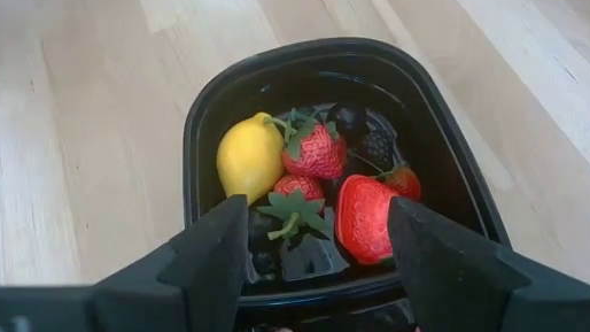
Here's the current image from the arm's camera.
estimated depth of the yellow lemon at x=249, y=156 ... 22.3 cm
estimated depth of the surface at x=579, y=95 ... 25.8 cm
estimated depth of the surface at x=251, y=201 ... 22.9 cm
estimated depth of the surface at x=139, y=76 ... 29.8 cm
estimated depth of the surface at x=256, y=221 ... 22.7 cm
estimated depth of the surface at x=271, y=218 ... 22.4 cm
